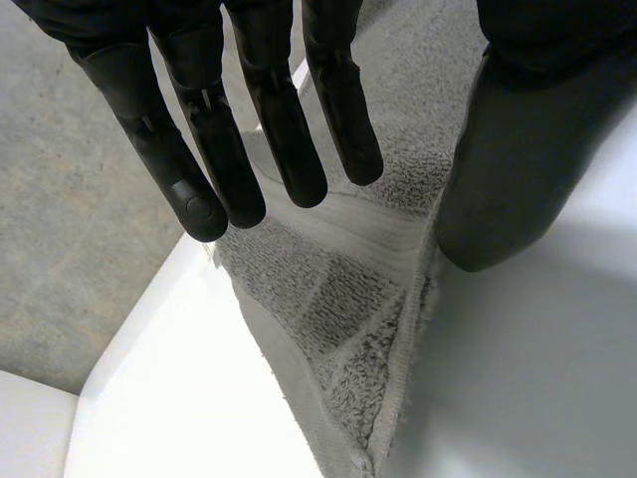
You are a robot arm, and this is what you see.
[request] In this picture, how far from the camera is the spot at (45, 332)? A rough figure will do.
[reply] Approx. 0.57 meters
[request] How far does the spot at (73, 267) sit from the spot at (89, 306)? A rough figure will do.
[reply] Approx. 0.06 meters
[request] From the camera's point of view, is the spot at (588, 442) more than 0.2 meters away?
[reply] No
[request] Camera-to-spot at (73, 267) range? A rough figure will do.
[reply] Approx. 0.57 meters
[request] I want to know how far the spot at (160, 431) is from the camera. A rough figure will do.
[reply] Approx. 0.29 meters
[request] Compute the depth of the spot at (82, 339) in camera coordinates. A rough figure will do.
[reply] Approx. 0.60 meters
